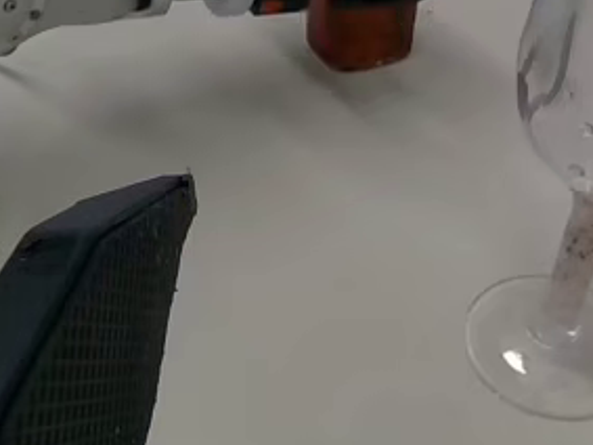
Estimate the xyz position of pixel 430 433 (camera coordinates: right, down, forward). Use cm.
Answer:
(4.6, 7.1, 28.6)

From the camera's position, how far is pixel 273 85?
434 mm

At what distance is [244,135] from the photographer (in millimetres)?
404

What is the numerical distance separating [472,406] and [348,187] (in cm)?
12.1

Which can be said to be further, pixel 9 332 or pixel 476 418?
pixel 476 418

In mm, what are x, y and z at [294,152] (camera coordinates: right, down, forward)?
(-1, -34, 395)

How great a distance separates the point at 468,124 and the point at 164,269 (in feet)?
1.09

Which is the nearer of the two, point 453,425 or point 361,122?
point 453,425

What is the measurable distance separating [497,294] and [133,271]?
0.859 ft

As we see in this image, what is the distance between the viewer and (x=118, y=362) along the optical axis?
81 millimetres

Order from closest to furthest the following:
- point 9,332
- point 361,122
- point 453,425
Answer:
point 9,332
point 453,425
point 361,122

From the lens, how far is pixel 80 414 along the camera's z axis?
0.238 ft

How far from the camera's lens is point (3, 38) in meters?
0.34

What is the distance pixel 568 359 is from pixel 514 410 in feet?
0.10

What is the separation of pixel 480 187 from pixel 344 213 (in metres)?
0.07

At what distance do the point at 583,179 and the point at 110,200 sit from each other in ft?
0.54

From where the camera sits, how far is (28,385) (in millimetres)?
65

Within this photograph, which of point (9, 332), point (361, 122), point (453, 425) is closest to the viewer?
point (9, 332)

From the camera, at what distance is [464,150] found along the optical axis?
1.296 ft

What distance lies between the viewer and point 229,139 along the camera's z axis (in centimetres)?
40.1

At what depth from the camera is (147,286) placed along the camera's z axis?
8.9 centimetres

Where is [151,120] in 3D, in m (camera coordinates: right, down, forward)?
(-0.070, -0.050, 0.410)
